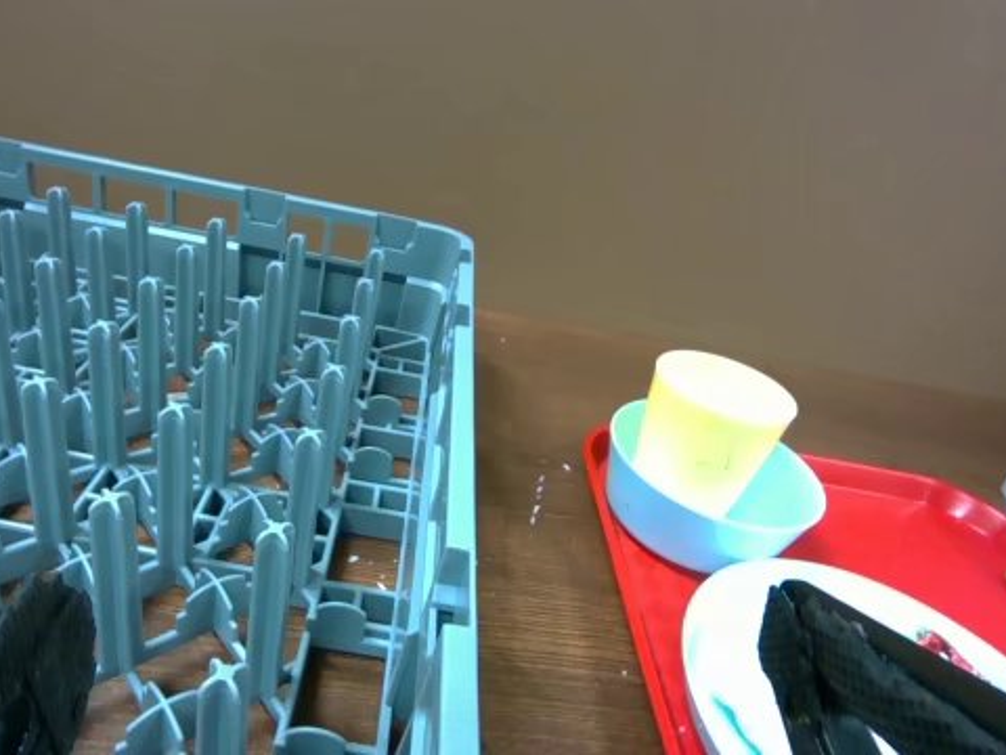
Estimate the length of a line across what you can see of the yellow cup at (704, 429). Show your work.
Real size ≈ 6.5 cm
Edge pixels: (648, 401), (763, 458)
Apparent size = sqrt((763 - 648)^2 + (458 - 401)^2) = 128 px
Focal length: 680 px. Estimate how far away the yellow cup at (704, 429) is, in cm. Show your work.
Distance = focal length * real size / apparent size = 680 * 6.5 / 128 = 34.5 cm
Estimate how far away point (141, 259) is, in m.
0.442
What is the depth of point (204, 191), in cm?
47.4
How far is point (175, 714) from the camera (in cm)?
20.6
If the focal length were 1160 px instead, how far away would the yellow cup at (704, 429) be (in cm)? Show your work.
Distance = focal length * real size / apparent size = 1160 * 6.5 / 128 = 58.9 cm
